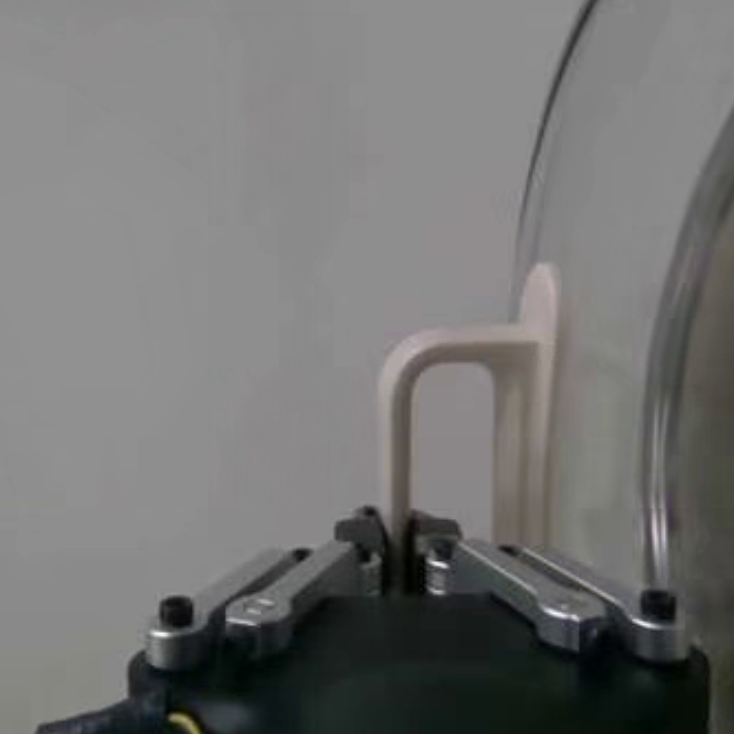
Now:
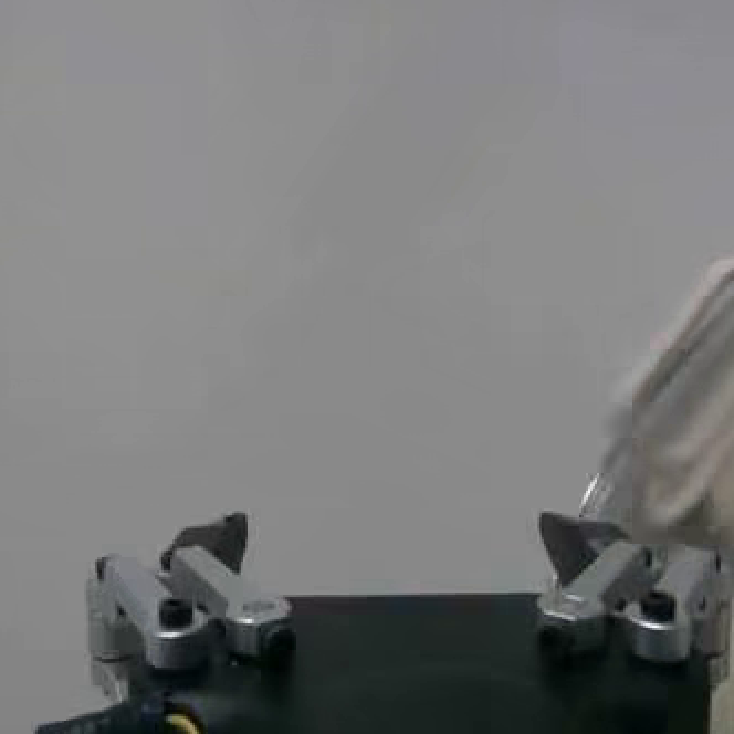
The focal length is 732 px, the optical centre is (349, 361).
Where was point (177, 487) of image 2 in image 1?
[228, 559]
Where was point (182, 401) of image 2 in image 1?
[199, 470]
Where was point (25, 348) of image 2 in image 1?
[21, 475]
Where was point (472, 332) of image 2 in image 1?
[470, 287]
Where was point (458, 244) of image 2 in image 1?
[421, 200]
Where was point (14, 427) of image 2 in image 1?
[43, 559]
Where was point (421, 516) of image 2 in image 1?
[487, 496]
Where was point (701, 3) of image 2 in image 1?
out of view
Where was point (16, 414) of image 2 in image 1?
[39, 545]
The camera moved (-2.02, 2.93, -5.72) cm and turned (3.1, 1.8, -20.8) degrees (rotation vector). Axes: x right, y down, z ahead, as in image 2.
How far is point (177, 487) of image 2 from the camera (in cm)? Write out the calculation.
In image 1: (228, 559)
Lens distortion: small
With the camera's turn undone = (228, 559) rotated by (-3.1, -1.8, 20.8) degrees = (132, 541)
Parallax in y = 541 − 487 = 54 px
Pixels from centre = 541 − 361 = 180 px
Depth = (focal length × move down − pixels from centre × move ahead) ÷ parallax = (732 × 2.93 − 180 × (-5.72)) ÷ 54 = (2144.76 − (-1029.6)) ÷ 54 = 3174.36 ÷ 54 = 58.8 cm
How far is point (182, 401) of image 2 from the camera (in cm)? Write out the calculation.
In image 1: (199, 470)
Lens distortion: small
With the camera's turn undone = (199, 470) rotated by (-3.1, -1.8, 20.8) degrees = (138, 445)
Parallax in x = 138 − 182 = -44 px
Pixels from centre = 138 − 349 = -211 px
Depth = (focal length × move right − pixels from centre × move ahead) ÷ parallax = (732 × (-2.02) − (-211) × (-5.72)) ÷ (-44) = (-1478.64 − 1206.92) ÷ (-44) = -2685.56 ÷ (-44) = 61.0 cm
